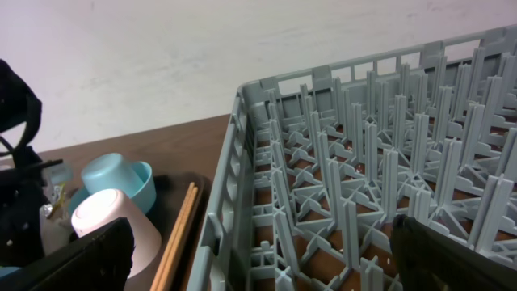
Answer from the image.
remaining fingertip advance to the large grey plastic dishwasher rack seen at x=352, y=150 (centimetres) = 26.9
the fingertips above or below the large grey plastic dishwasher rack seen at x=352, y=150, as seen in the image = below
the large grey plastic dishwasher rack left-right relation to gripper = right
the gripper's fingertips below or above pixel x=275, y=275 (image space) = above
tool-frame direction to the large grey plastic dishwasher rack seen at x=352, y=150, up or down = down
